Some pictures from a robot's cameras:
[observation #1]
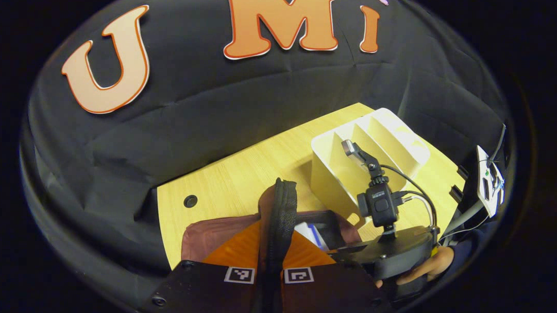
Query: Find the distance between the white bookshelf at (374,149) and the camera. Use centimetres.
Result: about 39.3 cm
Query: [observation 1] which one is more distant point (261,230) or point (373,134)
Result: point (373,134)
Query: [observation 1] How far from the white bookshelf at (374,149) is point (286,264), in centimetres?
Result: about 41.5 cm
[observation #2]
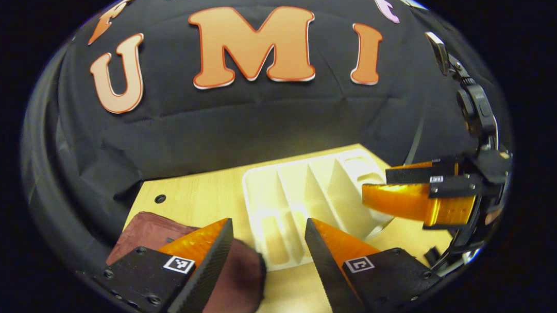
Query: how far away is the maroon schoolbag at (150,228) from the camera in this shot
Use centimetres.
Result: about 29.1 cm
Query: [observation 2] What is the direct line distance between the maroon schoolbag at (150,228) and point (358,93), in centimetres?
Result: about 84.4 cm
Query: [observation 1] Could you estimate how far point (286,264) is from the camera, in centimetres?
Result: about 7.8 cm
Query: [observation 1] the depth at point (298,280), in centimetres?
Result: about 5.7 cm
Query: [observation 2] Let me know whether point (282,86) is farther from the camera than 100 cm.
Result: nope
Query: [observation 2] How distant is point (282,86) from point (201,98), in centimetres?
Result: about 26.2 cm
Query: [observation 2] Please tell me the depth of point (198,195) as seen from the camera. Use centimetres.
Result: about 54.9 cm
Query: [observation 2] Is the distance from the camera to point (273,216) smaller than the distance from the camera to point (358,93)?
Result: yep
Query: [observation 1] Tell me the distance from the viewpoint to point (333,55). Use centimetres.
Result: about 46.6 cm
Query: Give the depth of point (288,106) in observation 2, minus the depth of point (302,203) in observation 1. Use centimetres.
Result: 9.4 cm
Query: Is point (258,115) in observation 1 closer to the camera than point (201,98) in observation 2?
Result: nope
